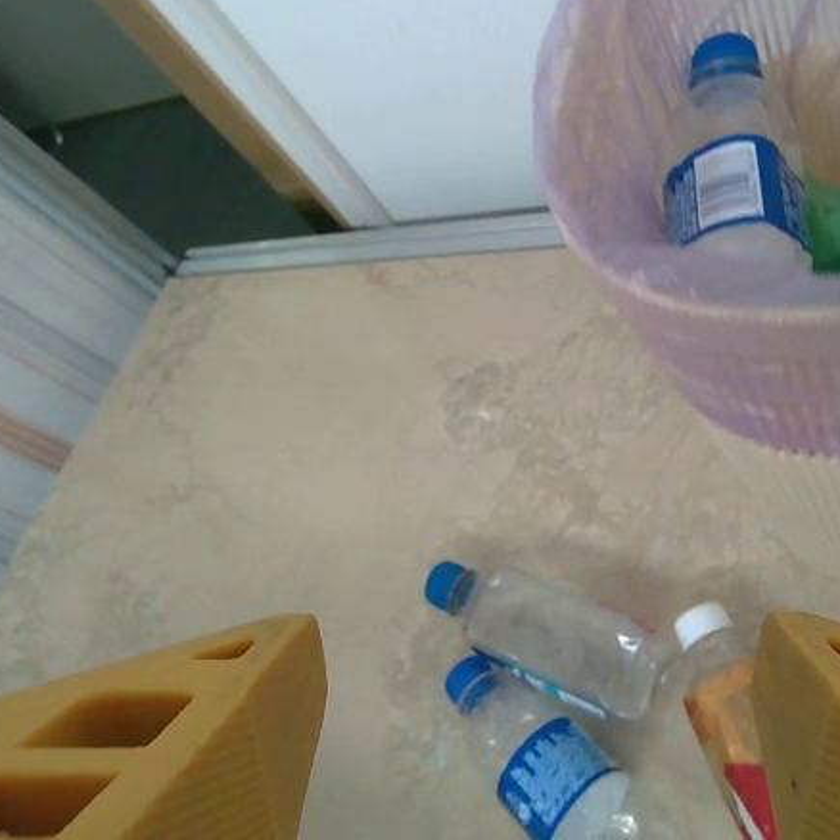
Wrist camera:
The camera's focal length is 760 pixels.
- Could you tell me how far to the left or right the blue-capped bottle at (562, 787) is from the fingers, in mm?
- Right: 11 mm.
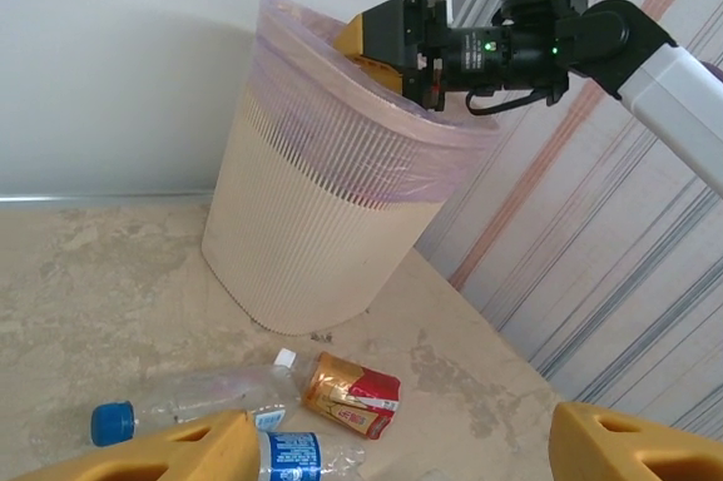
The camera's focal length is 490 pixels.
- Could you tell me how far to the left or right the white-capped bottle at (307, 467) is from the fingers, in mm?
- Left: 73 mm.
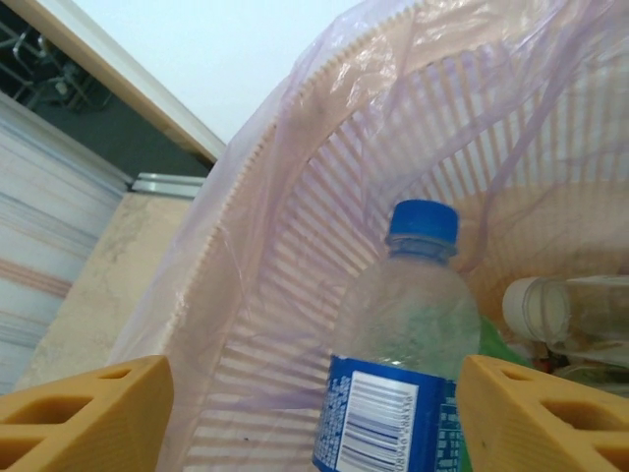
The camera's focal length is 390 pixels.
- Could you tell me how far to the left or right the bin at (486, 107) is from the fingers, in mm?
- Right: 57 mm.
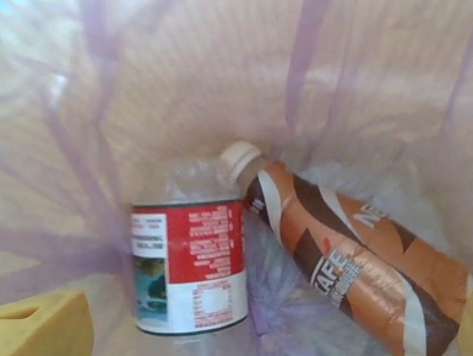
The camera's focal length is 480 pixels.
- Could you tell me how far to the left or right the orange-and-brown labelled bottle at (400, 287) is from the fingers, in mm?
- Right: 63 mm.
